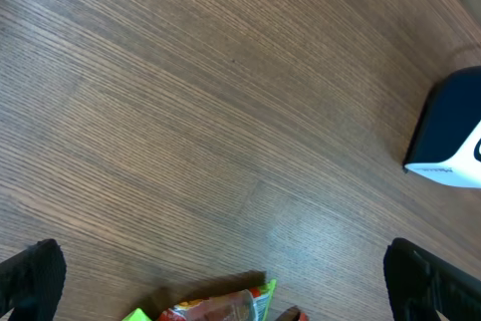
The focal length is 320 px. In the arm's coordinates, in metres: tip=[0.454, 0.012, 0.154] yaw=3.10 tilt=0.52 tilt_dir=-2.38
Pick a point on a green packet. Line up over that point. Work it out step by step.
Green packet: at (243, 305)
Where the gripper would land: (145, 167)
Offset right in the picture ≈ 0.076 m
Offset up in the picture ≈ -0.118 m
Picture right, in the arm's axes = (cos(yaw), sin(yaw)) = (cos(3.10), sin(3.10)) = (-0.999, 0.042)
Picture up, in the arm's axes = (-sin(yaw), cos(yaw)) = (-0.042, -0.999)
Move = offset right * picture right + offset up * picture up = 0.076 * (-0.999, 0.042) + (-0.118) * (-0.042, -0.999) = (-0.071, 0.121) m
Target = tip + move = (0.454, 0.012) + (-0.071, 0.121) = (0.383, 0.133) m
Distance to move = sqrt((-0.071)^2 + 0.121^2) = 0.140 m
Lined up already (within 0.02 m)? 0.140 >= 0.02, so no
